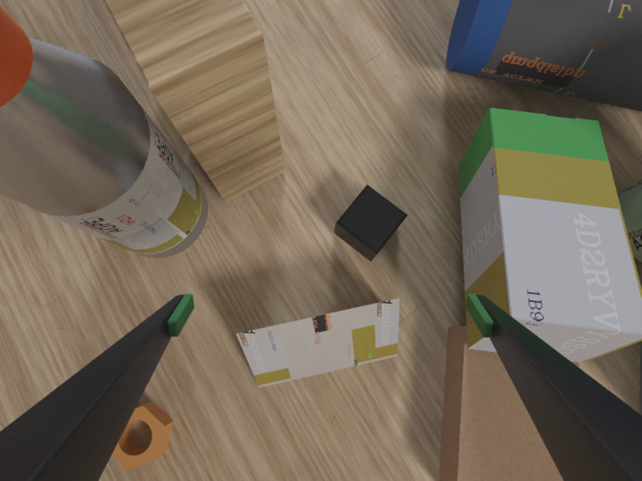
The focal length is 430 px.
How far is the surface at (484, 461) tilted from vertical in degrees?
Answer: approx. 90°
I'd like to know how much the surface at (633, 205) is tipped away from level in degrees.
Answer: approx. 90°
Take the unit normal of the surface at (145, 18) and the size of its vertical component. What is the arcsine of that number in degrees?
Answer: approx. 90°
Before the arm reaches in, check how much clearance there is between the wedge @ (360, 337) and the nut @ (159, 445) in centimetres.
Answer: approx. 4.6 cm
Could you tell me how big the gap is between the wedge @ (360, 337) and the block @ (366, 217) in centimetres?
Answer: approx. 2.4 cm
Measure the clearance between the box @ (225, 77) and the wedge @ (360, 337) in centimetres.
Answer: approx. 7.5 cm
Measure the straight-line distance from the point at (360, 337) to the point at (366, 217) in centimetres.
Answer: approx. 6.0 cm
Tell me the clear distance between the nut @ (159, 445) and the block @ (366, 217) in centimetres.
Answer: approx. 13.0 cm
